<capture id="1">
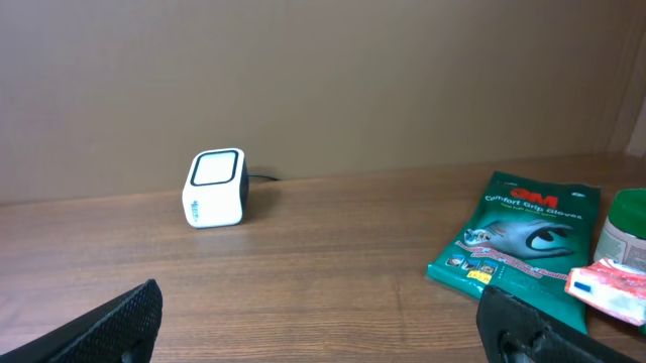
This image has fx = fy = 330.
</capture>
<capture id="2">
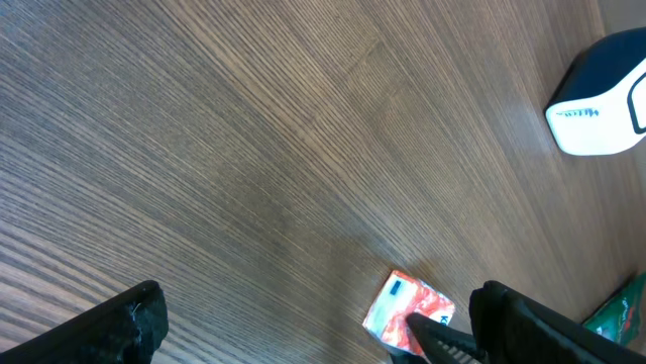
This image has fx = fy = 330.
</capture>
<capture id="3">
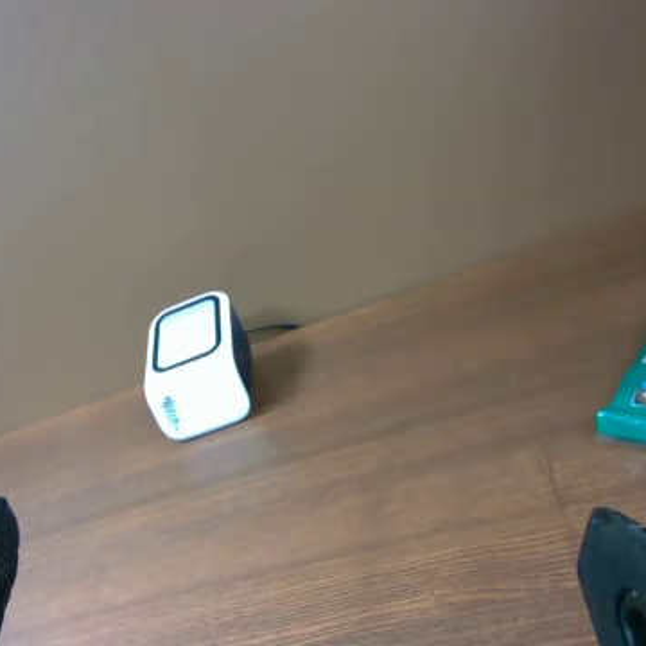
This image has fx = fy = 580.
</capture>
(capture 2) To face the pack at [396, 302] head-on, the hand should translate 6.1 centimeters right and 13.7 centimeters down.
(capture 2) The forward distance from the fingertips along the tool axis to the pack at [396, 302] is 13.0 centimeters.
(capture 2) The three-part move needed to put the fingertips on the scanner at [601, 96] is 26.6 centimeters right, 1.0 centimeters up and 24.5 centimeters forward.
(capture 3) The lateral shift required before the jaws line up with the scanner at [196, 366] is 9.4 centimeters left.
